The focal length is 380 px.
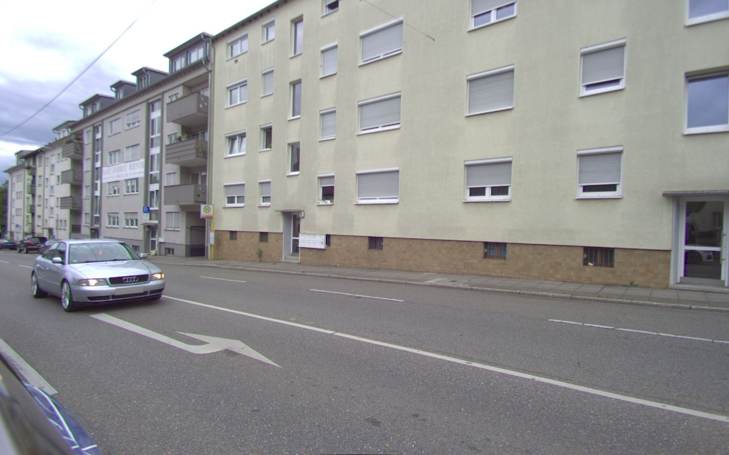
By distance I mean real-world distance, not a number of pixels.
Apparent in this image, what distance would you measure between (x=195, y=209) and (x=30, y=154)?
44910 millimetres

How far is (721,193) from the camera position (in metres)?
9.33

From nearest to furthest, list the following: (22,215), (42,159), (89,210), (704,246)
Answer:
(704,246) < (89,210) < (42,159) < (22,215)

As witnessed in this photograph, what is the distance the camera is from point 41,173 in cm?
5071

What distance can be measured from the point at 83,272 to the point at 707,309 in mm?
12486

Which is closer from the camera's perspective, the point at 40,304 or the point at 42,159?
the point at 40,304

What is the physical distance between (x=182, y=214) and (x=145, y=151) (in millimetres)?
7918

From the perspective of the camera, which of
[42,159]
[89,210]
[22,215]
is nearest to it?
[89,210]

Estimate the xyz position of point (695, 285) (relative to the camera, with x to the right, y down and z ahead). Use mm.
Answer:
(8482, 1444, 9542)

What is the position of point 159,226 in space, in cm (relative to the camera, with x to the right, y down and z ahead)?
(-1482, 5, 2811)

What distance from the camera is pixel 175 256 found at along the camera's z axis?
2662 cm

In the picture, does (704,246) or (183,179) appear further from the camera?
(183,179)

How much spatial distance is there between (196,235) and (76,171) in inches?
1057

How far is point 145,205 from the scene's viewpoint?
29852mm

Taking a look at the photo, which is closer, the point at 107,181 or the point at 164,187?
the point at 164,187

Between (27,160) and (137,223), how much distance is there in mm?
41682

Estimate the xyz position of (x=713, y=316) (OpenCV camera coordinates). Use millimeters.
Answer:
(6490, 1604, 6939)

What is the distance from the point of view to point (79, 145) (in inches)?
1556

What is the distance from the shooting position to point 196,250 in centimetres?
2633

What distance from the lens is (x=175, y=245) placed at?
26.6 meters

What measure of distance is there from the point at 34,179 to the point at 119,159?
33.2 m

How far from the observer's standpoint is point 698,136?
934cm

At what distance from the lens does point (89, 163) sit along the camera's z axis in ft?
128
